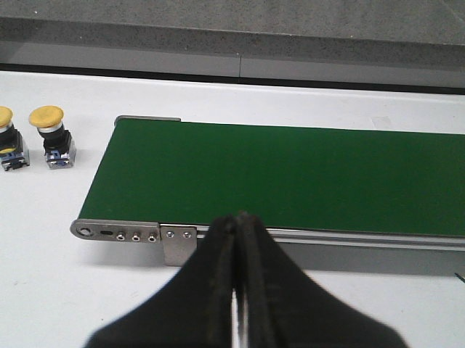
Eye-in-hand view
Operator: Would the yellow button near <47, 116> go between two walls 2 centimeters apart? Yes or no?
Robot: No.
